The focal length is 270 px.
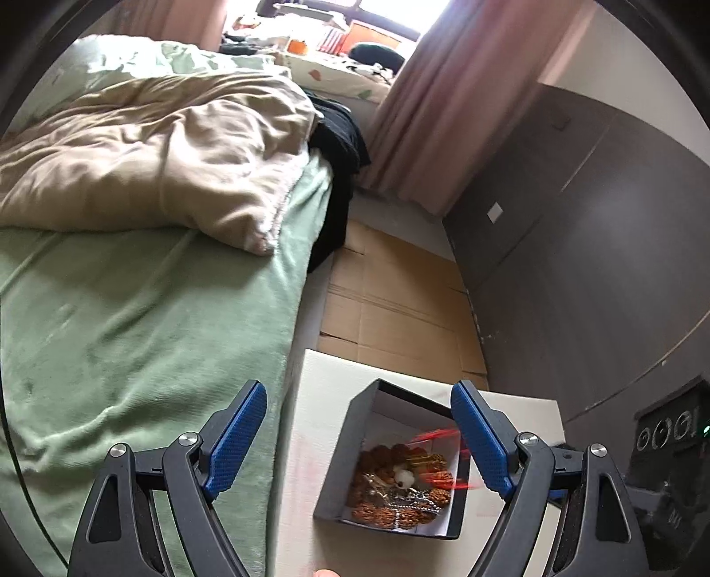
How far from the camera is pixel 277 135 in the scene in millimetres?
445

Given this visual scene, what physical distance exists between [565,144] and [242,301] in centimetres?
133.0

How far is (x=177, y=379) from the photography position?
190 millimetres

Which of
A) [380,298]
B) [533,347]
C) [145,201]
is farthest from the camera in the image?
[380,298]

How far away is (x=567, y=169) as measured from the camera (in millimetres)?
759

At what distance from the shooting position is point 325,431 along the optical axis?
0.739ft

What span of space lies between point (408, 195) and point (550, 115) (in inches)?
38.75

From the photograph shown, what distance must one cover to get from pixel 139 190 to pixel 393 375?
364mm

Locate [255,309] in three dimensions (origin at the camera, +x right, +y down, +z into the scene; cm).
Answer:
(-10.7, 0.0, 27.4)

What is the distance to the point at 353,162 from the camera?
2.225 feet

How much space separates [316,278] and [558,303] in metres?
0.871

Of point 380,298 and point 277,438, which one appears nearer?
point 277,438

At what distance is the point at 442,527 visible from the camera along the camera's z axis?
16.4 centimetres

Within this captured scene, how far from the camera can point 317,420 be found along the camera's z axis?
0.228 metres

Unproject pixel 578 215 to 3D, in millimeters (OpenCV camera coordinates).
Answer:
(804, -339, 708)

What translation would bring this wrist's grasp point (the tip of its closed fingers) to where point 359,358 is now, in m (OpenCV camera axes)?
(0.008, 0.119, 0.706)

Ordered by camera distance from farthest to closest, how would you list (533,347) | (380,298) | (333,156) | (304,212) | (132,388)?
(380,298) → (533,347) → (333,156) → (304,212) → (132,388)

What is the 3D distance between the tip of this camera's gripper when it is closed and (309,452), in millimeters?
124

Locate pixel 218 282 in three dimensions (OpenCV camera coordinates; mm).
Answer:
(-151, -29, 270)

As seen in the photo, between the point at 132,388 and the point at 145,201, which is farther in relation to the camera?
the point at 145,201

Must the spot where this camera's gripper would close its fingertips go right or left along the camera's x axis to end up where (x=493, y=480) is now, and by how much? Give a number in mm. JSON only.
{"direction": "right", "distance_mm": 44}

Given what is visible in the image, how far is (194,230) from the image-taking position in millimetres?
274

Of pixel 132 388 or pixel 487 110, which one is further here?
pixel 487 110

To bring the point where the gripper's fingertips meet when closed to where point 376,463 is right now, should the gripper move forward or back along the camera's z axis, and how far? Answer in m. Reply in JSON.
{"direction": "forward", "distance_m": 0.077}

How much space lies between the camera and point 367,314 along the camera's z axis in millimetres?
962

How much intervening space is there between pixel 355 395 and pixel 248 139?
0.425 m

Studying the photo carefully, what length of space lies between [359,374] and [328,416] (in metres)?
0.058
